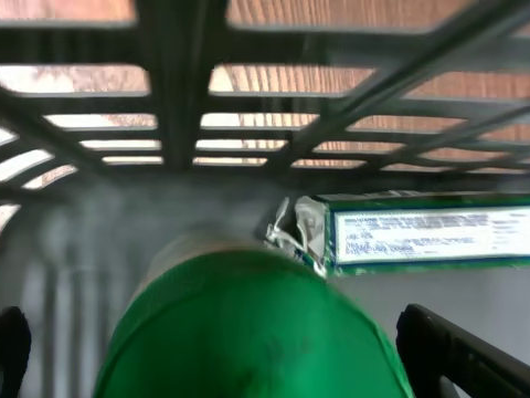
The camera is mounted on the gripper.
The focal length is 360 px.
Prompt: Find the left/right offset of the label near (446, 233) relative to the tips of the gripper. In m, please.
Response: It's 0.082 m to the right.

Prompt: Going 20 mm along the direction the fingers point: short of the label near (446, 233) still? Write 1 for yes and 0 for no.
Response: 1

